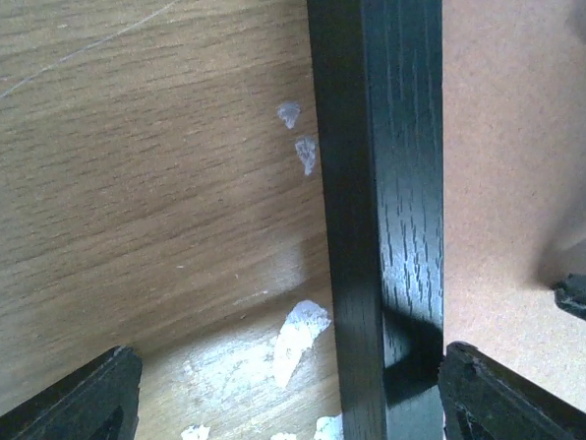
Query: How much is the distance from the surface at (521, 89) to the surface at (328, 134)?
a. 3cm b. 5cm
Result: b
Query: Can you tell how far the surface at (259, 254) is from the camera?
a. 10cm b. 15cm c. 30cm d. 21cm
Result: a
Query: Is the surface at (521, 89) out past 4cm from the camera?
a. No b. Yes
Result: b
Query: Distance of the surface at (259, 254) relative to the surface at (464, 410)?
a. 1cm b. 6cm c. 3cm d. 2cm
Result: b
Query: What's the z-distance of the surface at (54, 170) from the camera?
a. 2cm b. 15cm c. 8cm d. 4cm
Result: c
